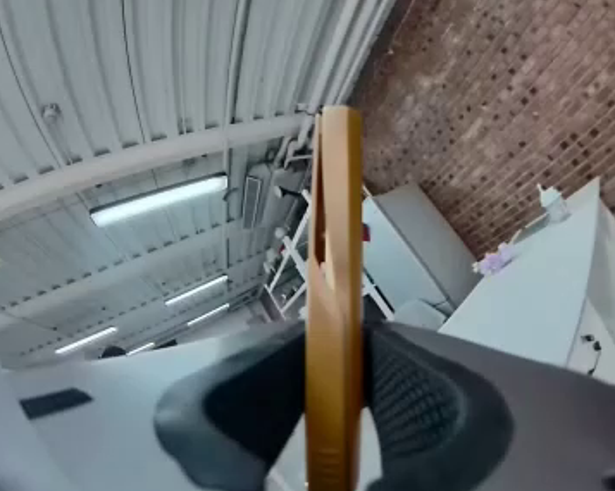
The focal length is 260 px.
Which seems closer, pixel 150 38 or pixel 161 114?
pixel 150 38

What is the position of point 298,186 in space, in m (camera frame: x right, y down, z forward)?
(-0.122, -0.765, 3.381)

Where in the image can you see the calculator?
(336, 298)

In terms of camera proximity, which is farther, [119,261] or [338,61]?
[119,261]

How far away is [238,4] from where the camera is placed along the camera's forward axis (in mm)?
1264

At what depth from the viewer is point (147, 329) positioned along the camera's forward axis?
558.1 cm

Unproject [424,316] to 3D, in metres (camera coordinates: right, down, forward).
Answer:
(0.751, 0.485, 1.617)

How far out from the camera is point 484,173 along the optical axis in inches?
58.84

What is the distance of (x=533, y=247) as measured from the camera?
930mm

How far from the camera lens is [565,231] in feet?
2.474

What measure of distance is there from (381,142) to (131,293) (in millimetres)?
4505

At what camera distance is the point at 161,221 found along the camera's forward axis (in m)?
3.035

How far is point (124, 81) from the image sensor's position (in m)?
1.418

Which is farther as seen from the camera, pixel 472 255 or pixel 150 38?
pixel 472 255

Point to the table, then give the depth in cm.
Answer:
[546, 261], 71.6 cm

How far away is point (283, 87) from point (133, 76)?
1323 millimetres

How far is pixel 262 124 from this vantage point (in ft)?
7.882

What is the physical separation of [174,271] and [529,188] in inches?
190.23

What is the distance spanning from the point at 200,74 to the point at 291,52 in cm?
81.2
